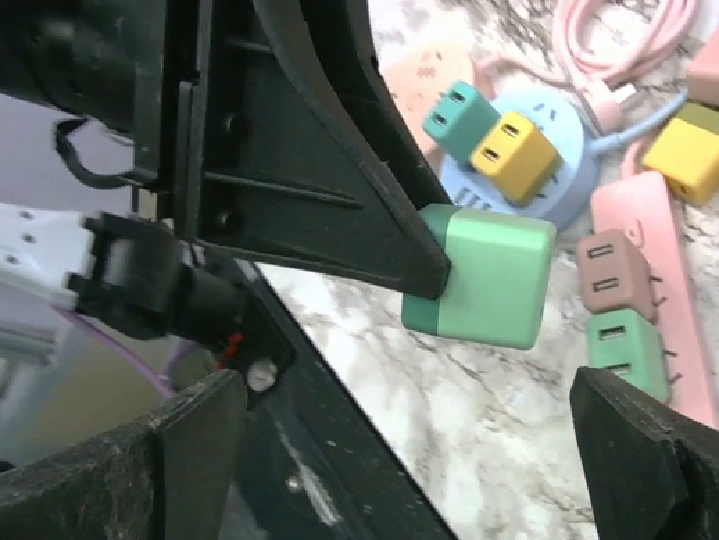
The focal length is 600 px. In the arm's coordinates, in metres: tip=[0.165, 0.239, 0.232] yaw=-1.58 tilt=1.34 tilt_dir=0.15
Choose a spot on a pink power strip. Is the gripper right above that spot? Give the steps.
Pink power strip: at (630, 204)
Going straight down, the gripper lands at: (653, 475)
Offset right in the image ≈ 0.018 m (measured parallel to the ground, though from here the point appears left of the landing spot)
Offset up in the image ≈ 0.145 m
Image right, in the arm's axes = (cos(yaw), sin(yaw)) = (cos(-1.58), sin(-1.58)) = (-0.009, -1.000)
Image up, in the arm's axes = (-sin(yaw), cos(yaw)) = (1.000, -0.009)
Move = offset right · image right + offset up · image up = 0.018 · (-0.009, -1.000) + 0.145 · (1.000, -0.009) = (0.145, -0.019) m
Goal = tip + move = (0.165, 0.239) + (0.145, -0.019) = (0.310, 0.220) m
Distance to move = √(0.145² + (-0.019)²) = 0.146 m
Lined up (within 0.02 m)? 0.146 ≥ 0.02, so no
